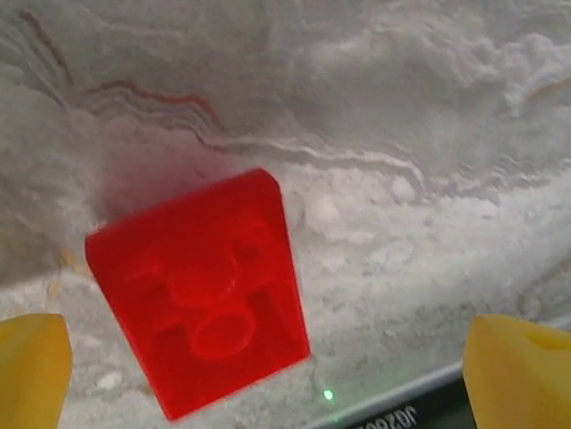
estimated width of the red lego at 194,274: 31 mm
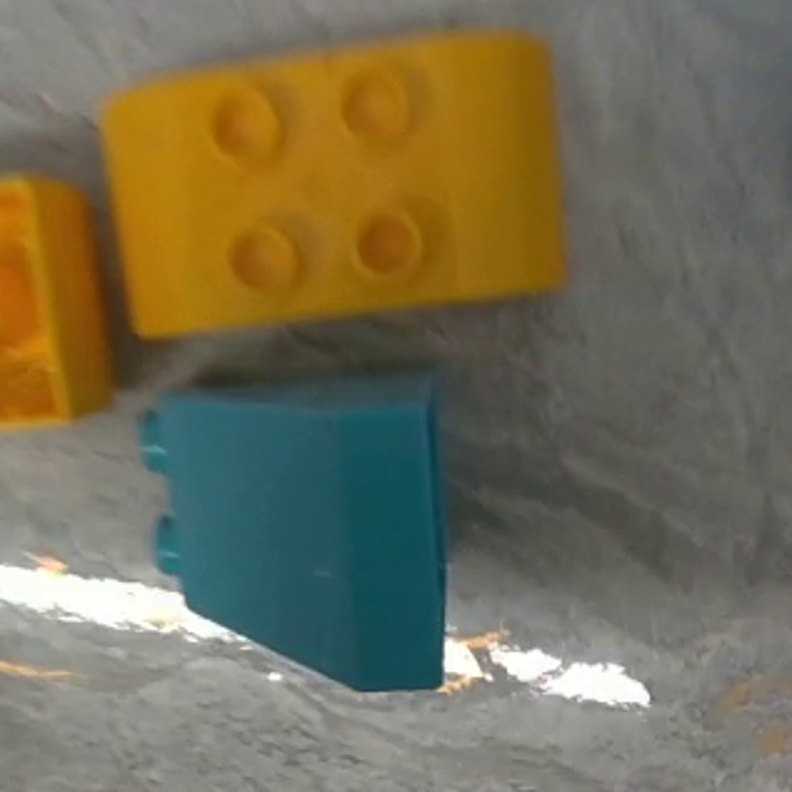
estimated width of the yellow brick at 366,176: 31 mm
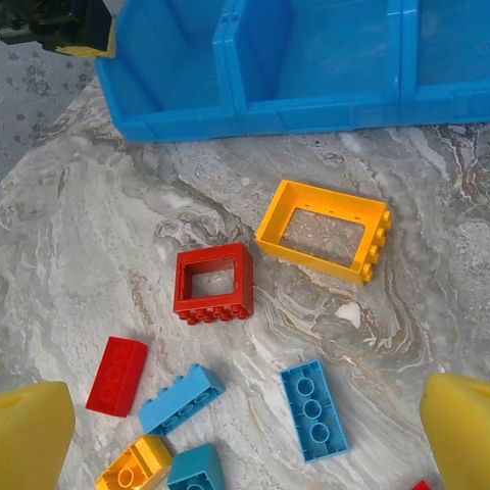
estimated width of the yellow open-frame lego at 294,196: 70 mm
